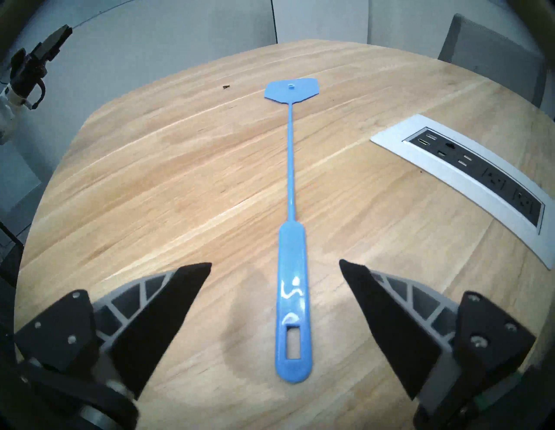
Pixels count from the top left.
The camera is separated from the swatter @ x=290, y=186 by 214 mm.
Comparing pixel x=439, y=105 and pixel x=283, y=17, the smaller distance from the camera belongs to pixel x=439, y=105.
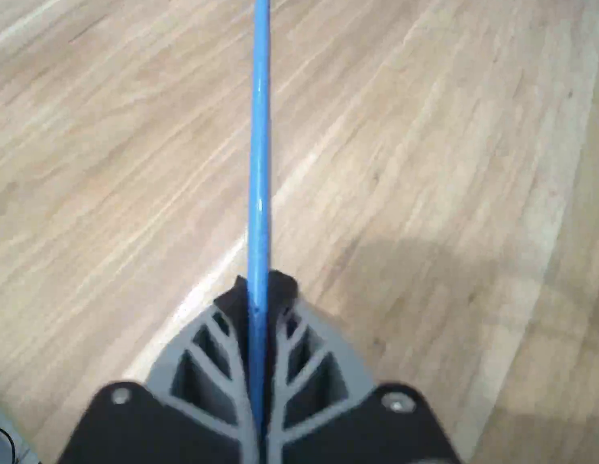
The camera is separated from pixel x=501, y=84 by 165 mm.
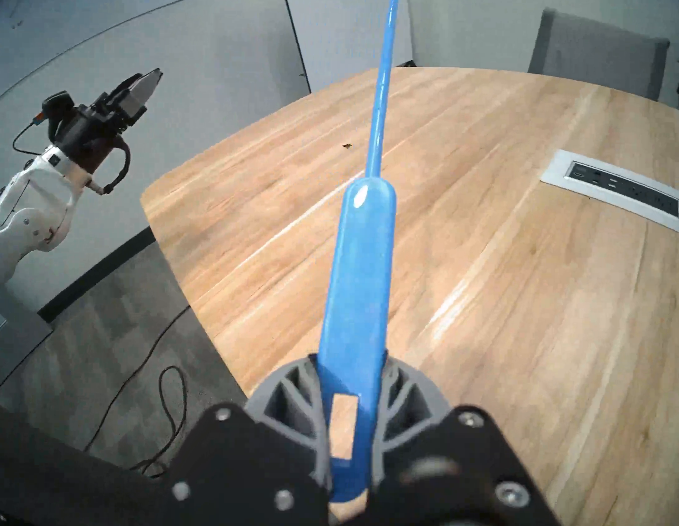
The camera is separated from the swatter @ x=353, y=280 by 117 mm.
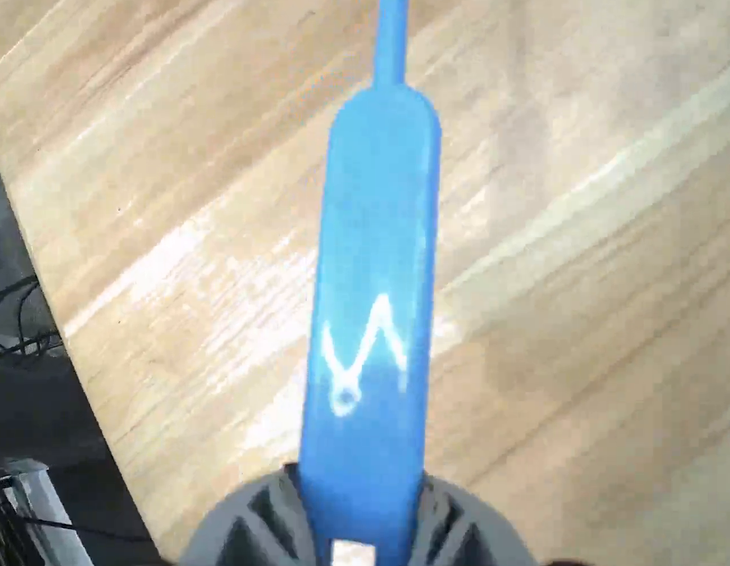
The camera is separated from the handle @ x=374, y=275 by 112 mm.
